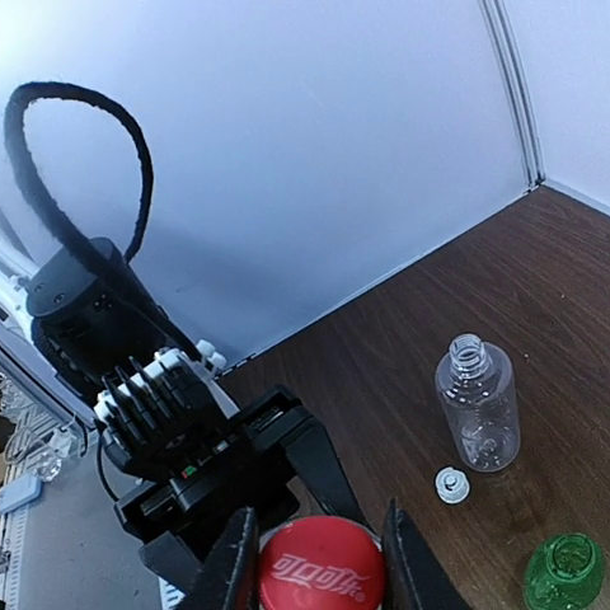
Question: To list the red cap seen at (322, 562) ahead of the green bottle seen at (564, 575) when naming things across the image from one edge to the other, which edge, right or left, do you begin at?
Answer: left

Question: Seen from behind a backlit sign showing this photo, does the red cap seen at (322, 562) appear to the right or left of the green bottle seen at (564, 575)?
Answer: right

Question: If someone wrongly assumed the white cap seen at (451, 482) and the green bottle seen at (564, 575) were equally far from the camera, would they underestimate or overestimate how big the green bottle seen at (564, 575) is compared with the white cap seen at (451, 482)?
Answer: overestimate

Question: Flicking between left and right images of a stereo camera here, which would appear to jump more: the green bottle seen at (564, 575) or the red cap seen at (322, 562)?
Answer: the red cap

